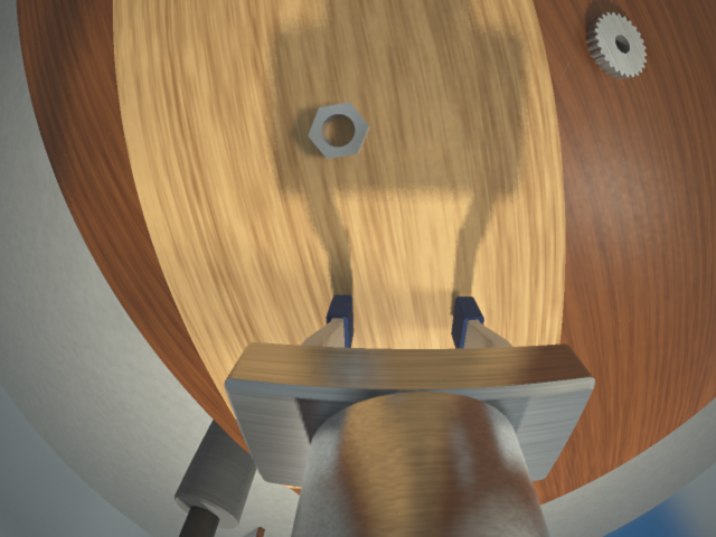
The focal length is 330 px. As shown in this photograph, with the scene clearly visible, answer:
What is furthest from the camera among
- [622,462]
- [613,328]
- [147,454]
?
[147,454]

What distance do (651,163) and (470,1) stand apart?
6.06 inches

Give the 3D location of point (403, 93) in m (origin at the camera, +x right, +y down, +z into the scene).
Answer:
(0.022, -0.089, 0.148)

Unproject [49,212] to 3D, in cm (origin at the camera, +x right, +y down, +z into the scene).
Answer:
(-151.4, -27.0, 107.2)

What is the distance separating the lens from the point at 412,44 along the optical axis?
5.40 inches

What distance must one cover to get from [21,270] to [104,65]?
216.7cm

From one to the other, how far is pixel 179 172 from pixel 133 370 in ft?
5.532

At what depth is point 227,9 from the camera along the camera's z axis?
0.439 feet

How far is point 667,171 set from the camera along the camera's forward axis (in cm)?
14.3

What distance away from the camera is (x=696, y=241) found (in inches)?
6.12

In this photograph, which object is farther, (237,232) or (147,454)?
(147,454)

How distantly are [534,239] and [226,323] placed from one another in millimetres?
202

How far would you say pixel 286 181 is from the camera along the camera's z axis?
16.9 centimetres

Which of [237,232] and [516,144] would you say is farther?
[237,232]

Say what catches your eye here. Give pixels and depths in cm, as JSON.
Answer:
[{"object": "nut", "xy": [322, 125], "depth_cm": 14.6}, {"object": "gear", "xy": [606, 47], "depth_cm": 11.4}]

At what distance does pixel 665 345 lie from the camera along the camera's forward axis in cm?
19.1

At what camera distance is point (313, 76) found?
0.148m

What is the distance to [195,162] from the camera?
168 mm
